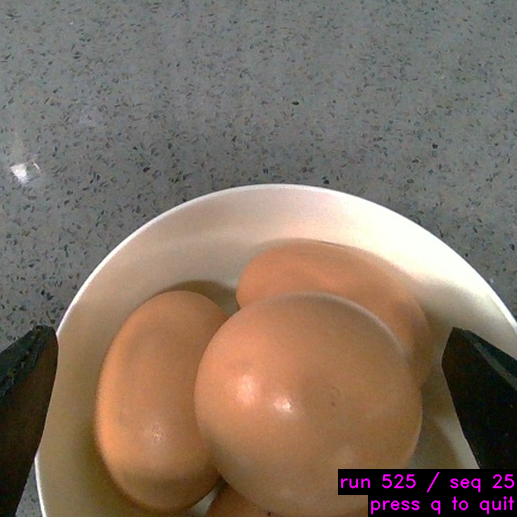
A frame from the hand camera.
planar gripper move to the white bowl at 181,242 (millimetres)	15 to the left, then 1 up
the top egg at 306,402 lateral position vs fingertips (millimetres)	9 to the right
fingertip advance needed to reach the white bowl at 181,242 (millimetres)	40
